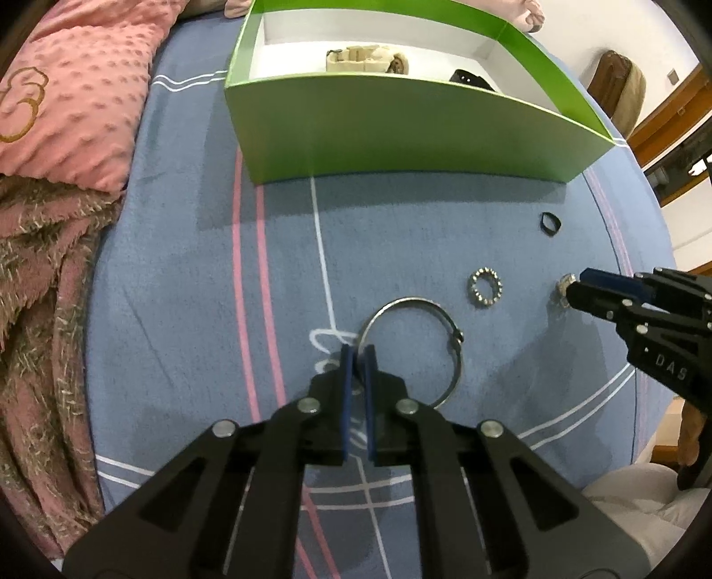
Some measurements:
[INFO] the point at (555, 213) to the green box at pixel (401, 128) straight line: 6.1 inches
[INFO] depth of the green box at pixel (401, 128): 4.8 inches
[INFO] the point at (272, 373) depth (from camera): 4.8 inches
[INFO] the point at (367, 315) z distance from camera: 5.4 inches
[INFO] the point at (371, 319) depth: 5.4 inches
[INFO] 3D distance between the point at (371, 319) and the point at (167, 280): 4.4 inches
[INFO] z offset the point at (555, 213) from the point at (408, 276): 1.3 inches
